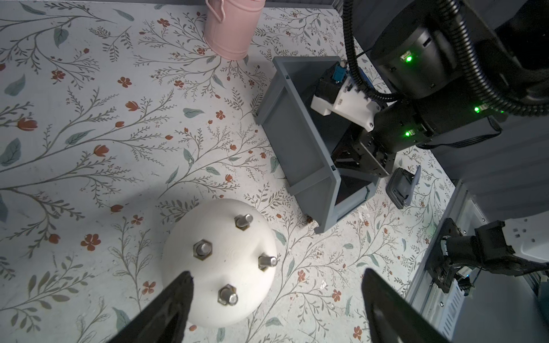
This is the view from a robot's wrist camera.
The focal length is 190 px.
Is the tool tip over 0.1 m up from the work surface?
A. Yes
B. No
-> A
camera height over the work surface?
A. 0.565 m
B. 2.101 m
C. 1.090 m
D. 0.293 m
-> D
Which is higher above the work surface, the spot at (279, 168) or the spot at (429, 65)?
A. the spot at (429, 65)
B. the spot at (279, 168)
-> A
